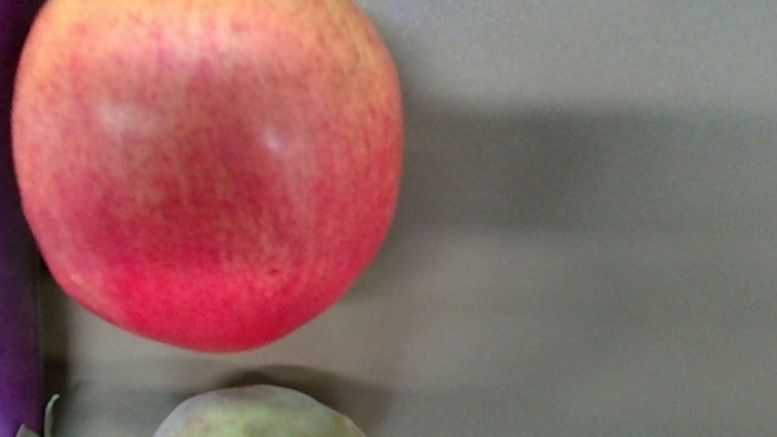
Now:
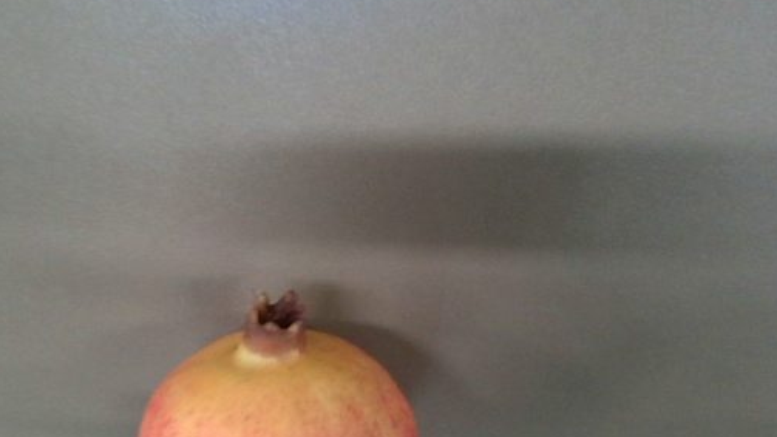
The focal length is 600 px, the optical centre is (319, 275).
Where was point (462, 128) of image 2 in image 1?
out of view
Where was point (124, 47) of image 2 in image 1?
out of view
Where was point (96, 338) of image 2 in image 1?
out of view
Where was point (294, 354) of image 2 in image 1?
out of view
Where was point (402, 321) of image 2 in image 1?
[382, 7]
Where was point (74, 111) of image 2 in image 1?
out of view
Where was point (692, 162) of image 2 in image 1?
out of view
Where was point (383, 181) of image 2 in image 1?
out of view
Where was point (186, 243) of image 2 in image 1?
out of view
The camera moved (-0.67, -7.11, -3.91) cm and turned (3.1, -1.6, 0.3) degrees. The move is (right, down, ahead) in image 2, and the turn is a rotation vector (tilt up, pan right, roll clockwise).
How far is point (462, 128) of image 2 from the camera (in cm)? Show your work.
Same point in image 1: out of view, so can't triangulate
Depth ≈ 16.4 cm
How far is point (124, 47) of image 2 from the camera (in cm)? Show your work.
Same point in image 1: out of view, so can't triangulate
Depth ≈ 16.6 cm
